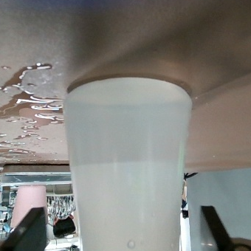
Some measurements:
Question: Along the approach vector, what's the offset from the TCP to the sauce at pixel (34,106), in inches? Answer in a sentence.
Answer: Only counting the approach direction, the sauce at pixel (34,106) is forward of the fingertip plane by 0.6 inches.

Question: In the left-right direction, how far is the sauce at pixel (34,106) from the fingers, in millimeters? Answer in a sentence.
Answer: Centering the tool tip on the sauce at pixel (34,106) calls for a sideways translation of 55 millimeters left.

